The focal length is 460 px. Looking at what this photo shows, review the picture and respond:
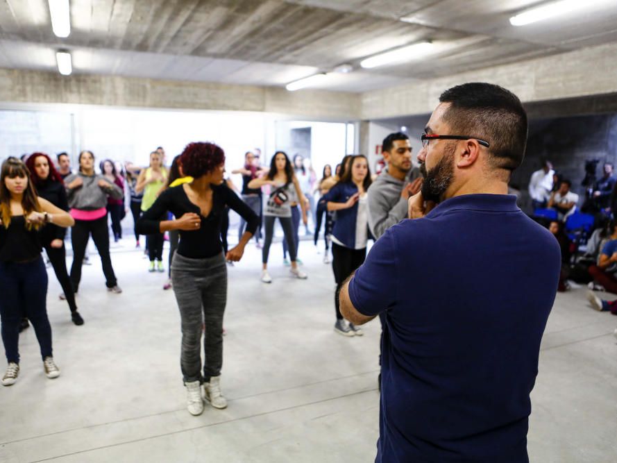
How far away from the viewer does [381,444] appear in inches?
48.8

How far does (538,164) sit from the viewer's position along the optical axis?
1312 cm

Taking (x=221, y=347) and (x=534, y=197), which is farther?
(x=534, y=197)

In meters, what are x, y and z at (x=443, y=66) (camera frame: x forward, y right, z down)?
(7.34, 2.13, -2.61)

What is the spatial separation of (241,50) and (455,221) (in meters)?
5.89

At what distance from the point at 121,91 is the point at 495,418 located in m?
8.54

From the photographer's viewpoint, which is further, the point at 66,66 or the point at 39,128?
the point at 39,128

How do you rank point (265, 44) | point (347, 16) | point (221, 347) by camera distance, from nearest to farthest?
point (221, 347)
point (347, 16)
point (265, 44)

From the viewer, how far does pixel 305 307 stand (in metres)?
5.36

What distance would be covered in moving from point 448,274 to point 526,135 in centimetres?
43

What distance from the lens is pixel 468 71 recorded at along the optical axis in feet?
25.4

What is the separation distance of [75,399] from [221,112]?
6880 millimetres

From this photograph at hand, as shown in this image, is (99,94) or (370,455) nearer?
(370,455)

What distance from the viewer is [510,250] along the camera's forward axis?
103 cm

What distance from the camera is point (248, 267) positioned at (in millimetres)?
7294

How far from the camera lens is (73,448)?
261cm

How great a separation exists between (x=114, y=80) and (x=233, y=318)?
5476 millimetres

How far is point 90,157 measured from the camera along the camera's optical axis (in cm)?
536

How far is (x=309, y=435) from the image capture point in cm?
282

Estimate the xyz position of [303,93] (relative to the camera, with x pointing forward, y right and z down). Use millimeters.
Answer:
(9836, -107, -2961)

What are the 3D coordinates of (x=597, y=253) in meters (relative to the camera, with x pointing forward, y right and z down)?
(6.75, 4.18, 0.32)

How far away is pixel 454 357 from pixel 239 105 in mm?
8810

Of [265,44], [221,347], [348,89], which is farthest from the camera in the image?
[348,89]
